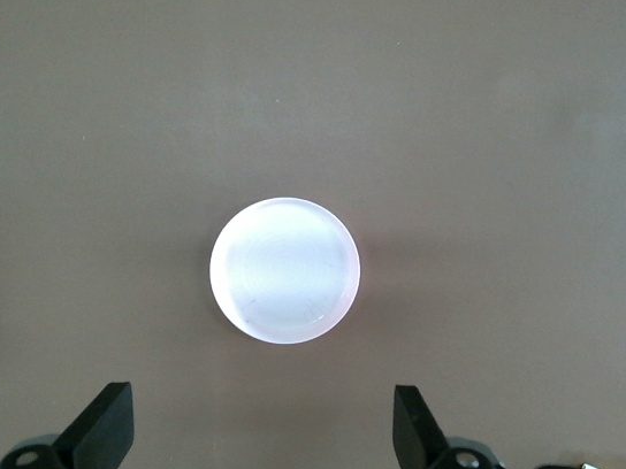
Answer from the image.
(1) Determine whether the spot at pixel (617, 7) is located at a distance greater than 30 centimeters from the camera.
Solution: Yes.
